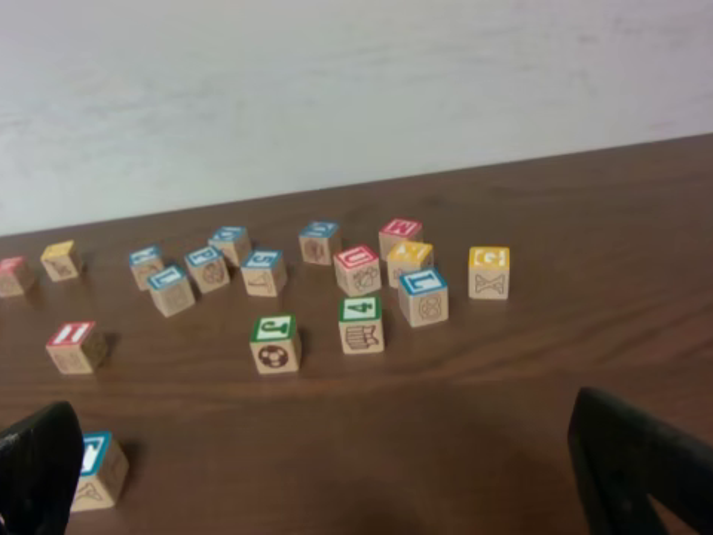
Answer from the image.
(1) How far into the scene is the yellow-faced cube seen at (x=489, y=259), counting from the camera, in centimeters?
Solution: 38.1 cm
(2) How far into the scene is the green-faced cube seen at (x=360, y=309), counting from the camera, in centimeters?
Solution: 35.0 cm
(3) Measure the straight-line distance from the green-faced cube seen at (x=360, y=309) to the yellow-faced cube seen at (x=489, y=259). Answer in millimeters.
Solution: 116 mm
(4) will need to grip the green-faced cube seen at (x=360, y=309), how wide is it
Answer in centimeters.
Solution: 2.9 cm
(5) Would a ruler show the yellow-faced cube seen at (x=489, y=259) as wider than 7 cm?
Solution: no
